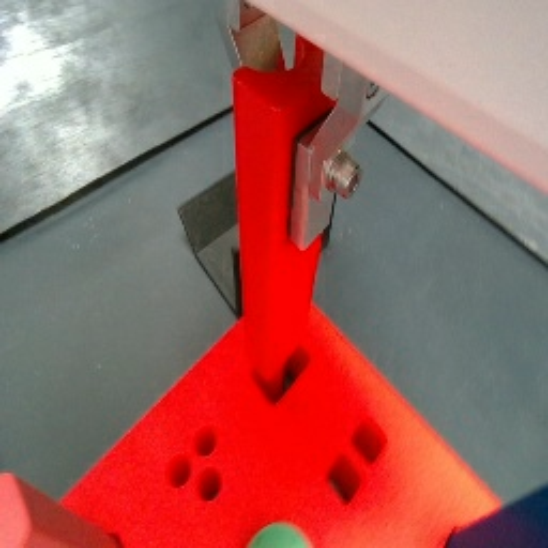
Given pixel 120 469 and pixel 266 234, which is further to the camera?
pixel 120 469

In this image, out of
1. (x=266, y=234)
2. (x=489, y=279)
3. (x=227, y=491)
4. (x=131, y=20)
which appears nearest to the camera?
(x=266, y=234)

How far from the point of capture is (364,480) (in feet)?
0.676

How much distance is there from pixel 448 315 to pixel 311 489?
20.5 centimetres

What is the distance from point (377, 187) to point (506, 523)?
31.8 cm

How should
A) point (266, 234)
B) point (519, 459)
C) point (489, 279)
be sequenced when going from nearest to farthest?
point (266, 234) < point (519, 459) < point (489, 279)

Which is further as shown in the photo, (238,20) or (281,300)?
(281,300)

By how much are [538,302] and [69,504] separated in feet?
1.383

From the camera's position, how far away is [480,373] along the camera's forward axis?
11.65 inches

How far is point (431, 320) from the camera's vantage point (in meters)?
0.322

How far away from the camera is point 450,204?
1.316 ft

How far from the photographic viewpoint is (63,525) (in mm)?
128

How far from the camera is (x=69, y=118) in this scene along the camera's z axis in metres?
0.384

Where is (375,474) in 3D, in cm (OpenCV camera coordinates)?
(6.8, 9.3, 20.8)

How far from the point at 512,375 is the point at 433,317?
0.074m

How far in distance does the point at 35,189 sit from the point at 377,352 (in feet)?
1.264

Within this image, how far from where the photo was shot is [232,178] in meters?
0.364

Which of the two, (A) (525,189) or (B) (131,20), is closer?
(A) (525,189)

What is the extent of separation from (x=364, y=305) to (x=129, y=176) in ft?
0.997

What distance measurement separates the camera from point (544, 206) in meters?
0.356

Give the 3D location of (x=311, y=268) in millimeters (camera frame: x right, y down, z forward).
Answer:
(25, -3, 190)

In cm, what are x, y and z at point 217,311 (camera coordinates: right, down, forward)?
(-4.8, 2.5, 32.3)

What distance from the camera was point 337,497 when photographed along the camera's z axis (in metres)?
0.202
